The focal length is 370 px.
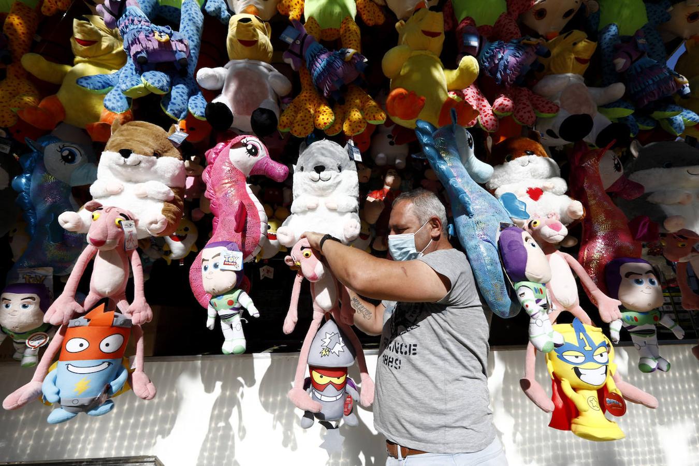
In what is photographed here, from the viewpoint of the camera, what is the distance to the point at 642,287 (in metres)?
1.59

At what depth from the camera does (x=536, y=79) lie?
1.97 m

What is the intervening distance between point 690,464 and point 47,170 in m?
4.15

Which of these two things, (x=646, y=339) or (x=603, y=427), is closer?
(x=603, y=427)

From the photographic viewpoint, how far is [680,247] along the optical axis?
6.03ft

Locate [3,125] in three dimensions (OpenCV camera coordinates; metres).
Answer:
(-1.61, -0.50, 1.71)

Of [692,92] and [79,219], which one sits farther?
[692,92]

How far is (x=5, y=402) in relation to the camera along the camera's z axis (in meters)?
1.39

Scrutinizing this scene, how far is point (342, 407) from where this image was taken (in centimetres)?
155

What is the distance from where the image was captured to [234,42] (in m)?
1.64

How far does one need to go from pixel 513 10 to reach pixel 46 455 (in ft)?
11.4

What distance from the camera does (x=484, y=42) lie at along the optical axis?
185 cm

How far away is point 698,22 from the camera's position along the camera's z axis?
2104mm

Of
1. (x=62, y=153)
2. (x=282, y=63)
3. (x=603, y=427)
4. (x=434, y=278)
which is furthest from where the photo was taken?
(x=282, y=63)

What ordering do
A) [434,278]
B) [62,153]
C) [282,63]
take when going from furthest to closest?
[282,63]
[62,153]
[434,278]

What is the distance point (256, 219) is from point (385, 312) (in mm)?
646

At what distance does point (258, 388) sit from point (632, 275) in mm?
1970

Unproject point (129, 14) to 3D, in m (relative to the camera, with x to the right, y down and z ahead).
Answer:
(-0.99, -0.99, 1.66)

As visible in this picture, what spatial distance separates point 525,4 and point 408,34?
0.78m

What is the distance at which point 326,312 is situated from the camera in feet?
5.25

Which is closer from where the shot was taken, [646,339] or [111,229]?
[111,229]

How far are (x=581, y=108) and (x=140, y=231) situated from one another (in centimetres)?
213

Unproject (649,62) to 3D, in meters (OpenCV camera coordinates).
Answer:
(1.52, -0.86, 1.85)
